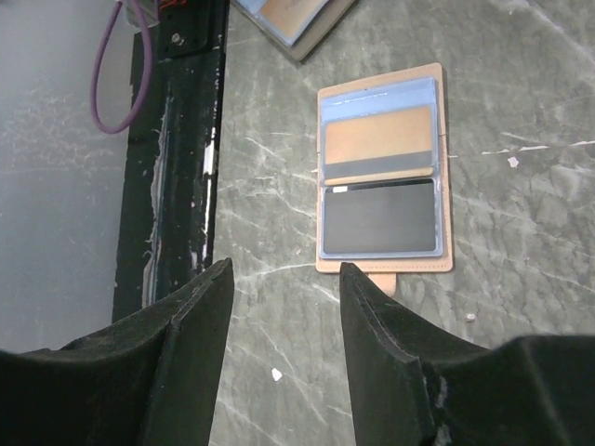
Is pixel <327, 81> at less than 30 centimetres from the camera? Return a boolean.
false

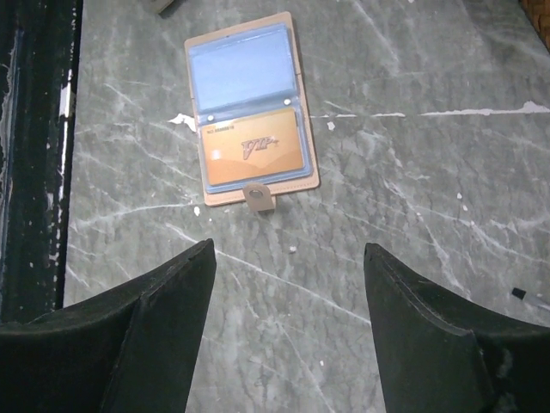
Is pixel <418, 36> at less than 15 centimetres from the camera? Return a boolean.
false

